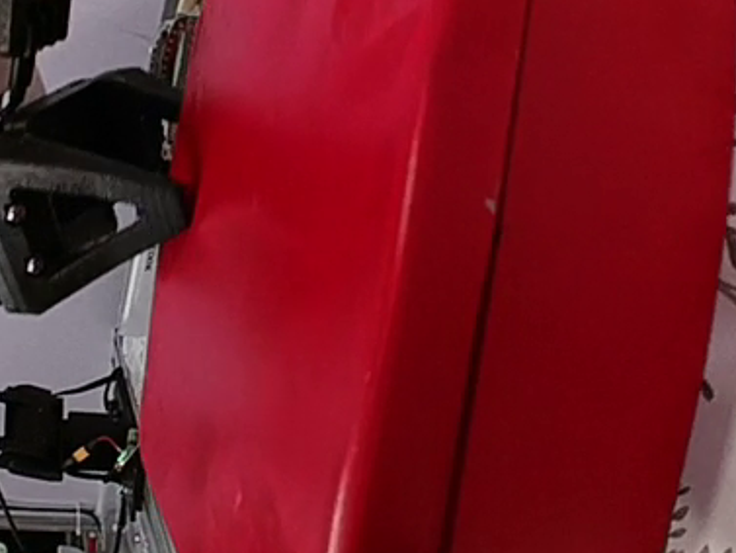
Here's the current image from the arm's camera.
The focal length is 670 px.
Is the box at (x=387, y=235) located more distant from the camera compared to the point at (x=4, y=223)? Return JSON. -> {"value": false}
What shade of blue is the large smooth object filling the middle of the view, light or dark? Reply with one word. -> Red
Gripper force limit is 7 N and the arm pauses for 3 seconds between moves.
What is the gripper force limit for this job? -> 7 N
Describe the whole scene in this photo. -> A large, glossy surface with a dark seam running along it fills most of the view, and the picture appears turned on its side. At the left are a black angular part with screws, some black equipment with wires, and a pale wall. A strip of pale material with dark leaf-like patterns shows along the right edge.
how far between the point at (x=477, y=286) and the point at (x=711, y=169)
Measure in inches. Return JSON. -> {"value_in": 2.1}
